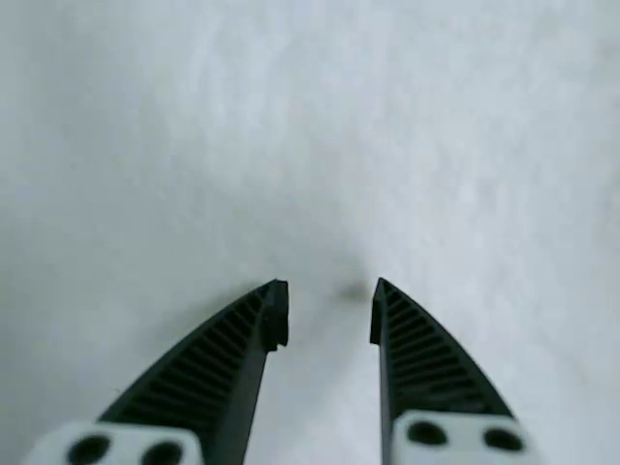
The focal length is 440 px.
Check whether pixel column 368, row 202 lies at a greater depth than pixel column 431, row 427. Answer yes or no.
Answer: yes
If I'm looking through this camera, how far away is pixel column 393, row 22? Tell me briefly.
Answer: Roughly 5.0 in.
Find the depth of pixel column 419, row 155. Tell me briefly.
Answer: Its depth is about 5.1 in.
Tell me if pixel column 410, row 56 is nearer to the camera than 2.5 in. Answer yes or no.
Answer: no
